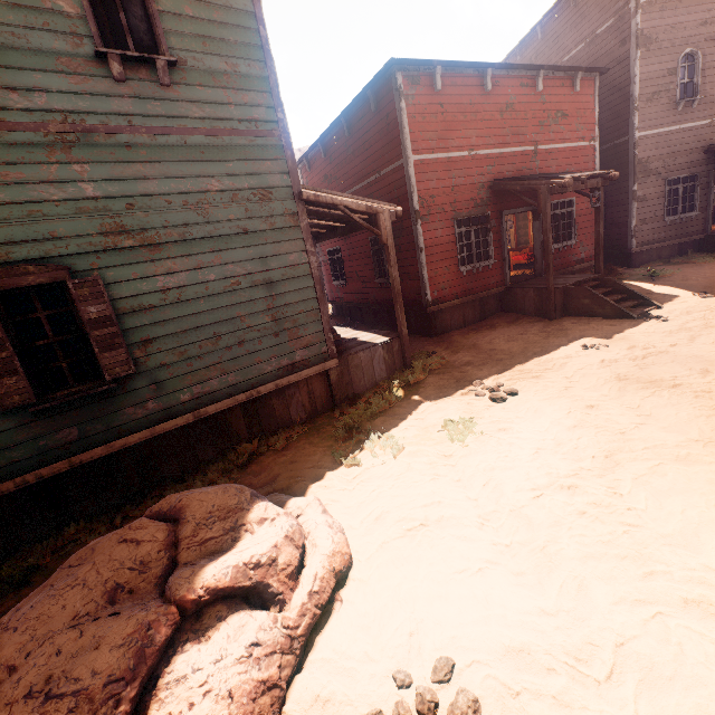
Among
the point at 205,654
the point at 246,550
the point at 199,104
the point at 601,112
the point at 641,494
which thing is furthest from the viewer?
the point at 601,112

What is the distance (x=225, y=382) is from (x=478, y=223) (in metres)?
8.94

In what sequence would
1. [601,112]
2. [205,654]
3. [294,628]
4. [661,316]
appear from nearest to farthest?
[205,654] < [294,628] < [661,316] < [601,112]

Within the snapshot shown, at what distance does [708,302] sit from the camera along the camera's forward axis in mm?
9070

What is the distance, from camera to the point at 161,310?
17.2ft

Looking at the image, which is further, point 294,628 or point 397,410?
point 397,410

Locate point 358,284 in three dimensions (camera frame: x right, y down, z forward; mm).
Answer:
(22, -2885, 14094)

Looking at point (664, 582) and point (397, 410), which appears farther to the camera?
point (397, 410)

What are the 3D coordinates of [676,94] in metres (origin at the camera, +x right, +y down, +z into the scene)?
(11.35, -9.37, 12.73)

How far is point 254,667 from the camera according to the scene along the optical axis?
2453 millimetres

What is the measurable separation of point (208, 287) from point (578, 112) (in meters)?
13.5

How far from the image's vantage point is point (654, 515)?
342cm

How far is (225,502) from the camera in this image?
3.46 m

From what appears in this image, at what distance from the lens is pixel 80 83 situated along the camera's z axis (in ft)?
14.6

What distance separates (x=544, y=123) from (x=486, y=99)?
8.15 ft

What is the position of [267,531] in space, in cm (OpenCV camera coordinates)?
(-83, 161, 331)

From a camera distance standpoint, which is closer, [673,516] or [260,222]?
[673,516]

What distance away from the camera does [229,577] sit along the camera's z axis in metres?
2.78

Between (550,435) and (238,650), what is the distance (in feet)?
14.4

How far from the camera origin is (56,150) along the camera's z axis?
14.4ft

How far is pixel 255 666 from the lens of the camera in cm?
246

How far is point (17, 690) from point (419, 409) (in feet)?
17.9

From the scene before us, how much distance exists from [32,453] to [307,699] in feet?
14.7
